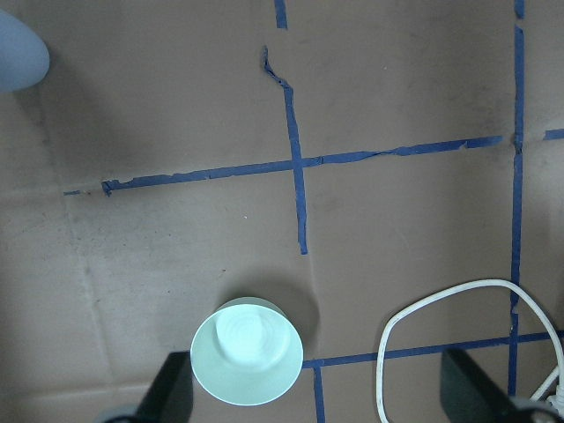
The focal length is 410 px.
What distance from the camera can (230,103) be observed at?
41.3 cm

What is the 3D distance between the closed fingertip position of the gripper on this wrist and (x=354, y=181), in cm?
29.6

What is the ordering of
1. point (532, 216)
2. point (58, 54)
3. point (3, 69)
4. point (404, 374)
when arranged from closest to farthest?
point (3, 69) → point (58, 54) → point (532, 216) → point (404, 374)

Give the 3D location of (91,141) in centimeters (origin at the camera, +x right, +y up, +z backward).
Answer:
(-20.1, 6.9, -41.8)

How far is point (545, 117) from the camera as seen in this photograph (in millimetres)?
426

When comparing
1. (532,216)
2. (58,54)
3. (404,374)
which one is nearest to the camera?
(58,54)

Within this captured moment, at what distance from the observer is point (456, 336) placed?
480mm

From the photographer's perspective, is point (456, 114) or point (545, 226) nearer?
point (456, 114)

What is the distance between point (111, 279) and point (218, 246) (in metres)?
0.12

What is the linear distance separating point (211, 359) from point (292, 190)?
21.1cm

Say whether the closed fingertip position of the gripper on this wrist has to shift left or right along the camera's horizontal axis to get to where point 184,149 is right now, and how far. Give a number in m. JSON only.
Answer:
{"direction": "left", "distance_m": 0.117}

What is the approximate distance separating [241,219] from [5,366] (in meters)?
0.33

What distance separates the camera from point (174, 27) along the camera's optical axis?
39.6cm

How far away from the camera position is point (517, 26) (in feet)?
1.33

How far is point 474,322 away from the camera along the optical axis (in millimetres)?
476

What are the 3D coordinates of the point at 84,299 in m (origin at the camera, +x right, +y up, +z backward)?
(-0.228, -0.102, -0.457)

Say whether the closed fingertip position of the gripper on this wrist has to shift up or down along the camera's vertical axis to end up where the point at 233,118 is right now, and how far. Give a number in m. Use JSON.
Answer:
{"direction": "up", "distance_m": 0.152}

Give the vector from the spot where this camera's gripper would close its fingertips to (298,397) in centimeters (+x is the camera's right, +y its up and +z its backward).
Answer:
(0.2, -16.9, -33.2)

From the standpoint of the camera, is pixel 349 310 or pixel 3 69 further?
pixel 349 310

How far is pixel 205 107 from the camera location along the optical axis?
0.41m

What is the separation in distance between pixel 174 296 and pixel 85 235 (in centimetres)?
11.6

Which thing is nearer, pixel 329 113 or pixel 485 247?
pixel 329 113

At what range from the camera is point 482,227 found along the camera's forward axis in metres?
0.45

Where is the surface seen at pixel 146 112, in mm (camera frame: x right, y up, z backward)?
(-143, 98, -413)

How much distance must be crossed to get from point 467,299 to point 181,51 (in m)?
0.41

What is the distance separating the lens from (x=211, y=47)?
1.314 feet

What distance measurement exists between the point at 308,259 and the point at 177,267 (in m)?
0.15
